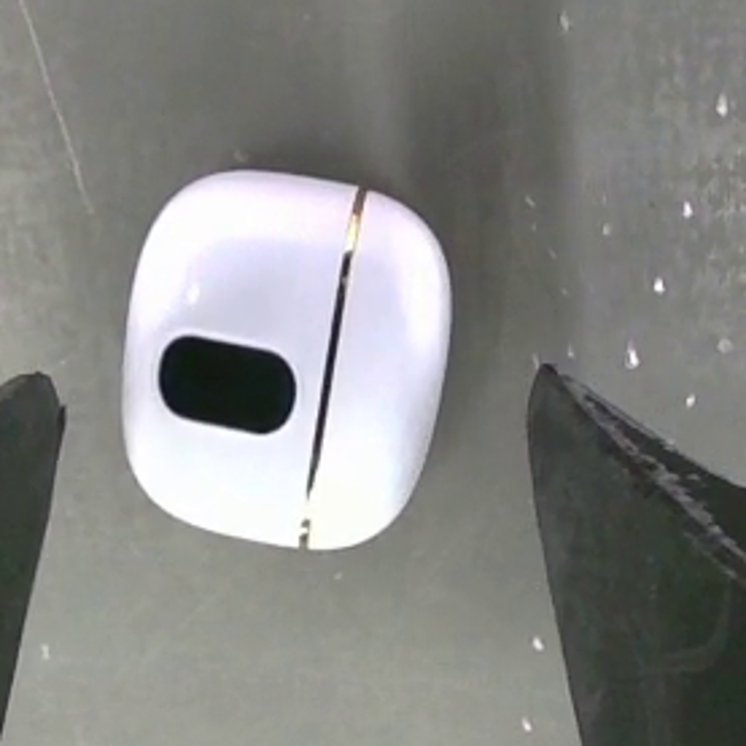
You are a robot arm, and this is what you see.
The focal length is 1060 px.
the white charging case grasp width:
4.3 cm
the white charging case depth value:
13.7 cm
